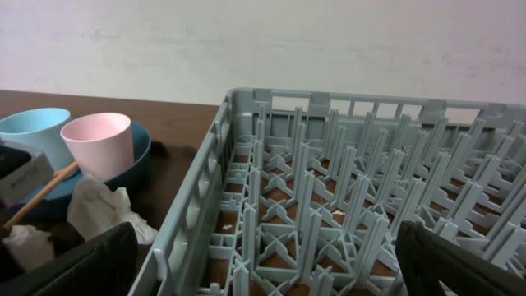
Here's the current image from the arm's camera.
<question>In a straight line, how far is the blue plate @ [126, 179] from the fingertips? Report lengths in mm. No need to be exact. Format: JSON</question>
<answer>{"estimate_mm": 283}</answer>
